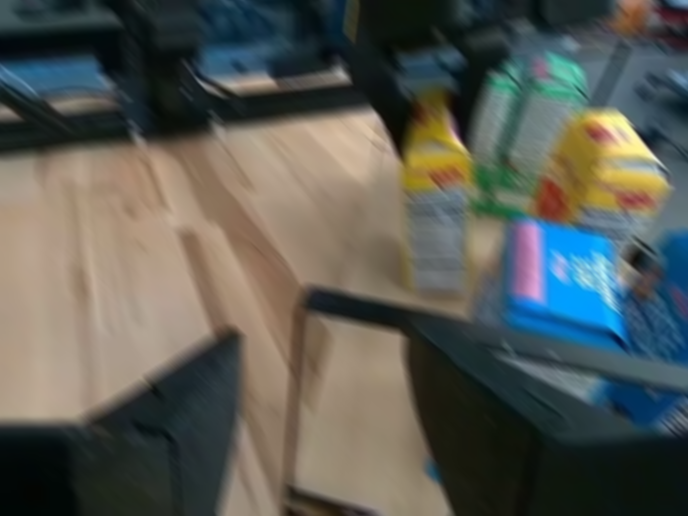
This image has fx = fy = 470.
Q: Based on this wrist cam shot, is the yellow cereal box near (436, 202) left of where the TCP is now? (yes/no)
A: no
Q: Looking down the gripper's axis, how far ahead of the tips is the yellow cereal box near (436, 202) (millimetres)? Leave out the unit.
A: 196
